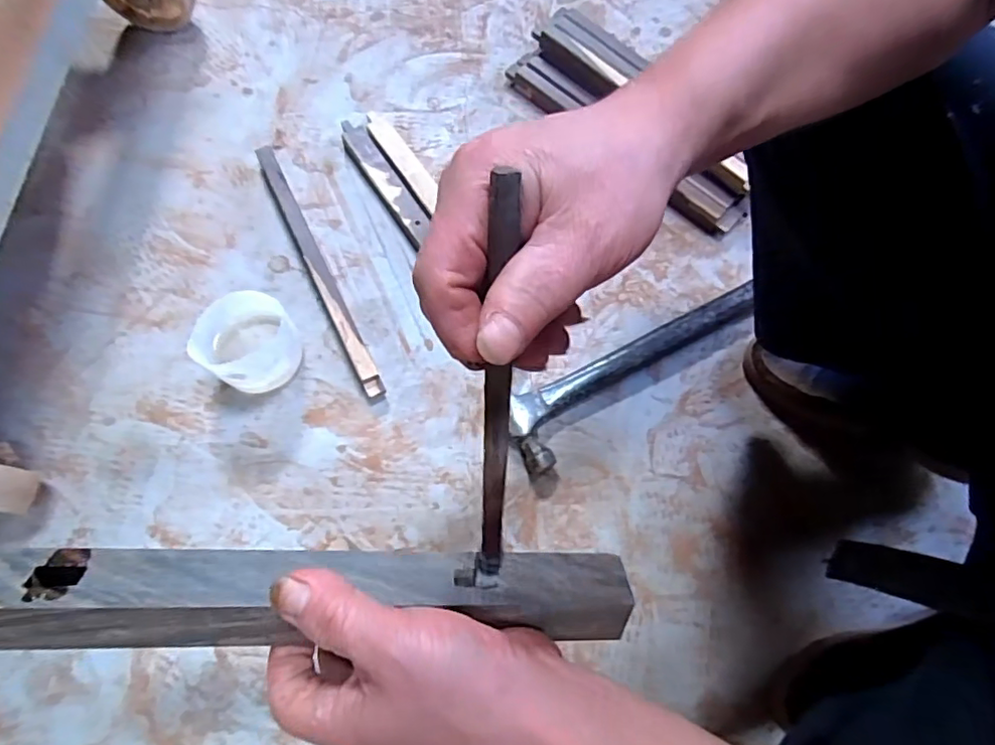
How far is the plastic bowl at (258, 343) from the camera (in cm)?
62.5
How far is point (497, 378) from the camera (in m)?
0.224
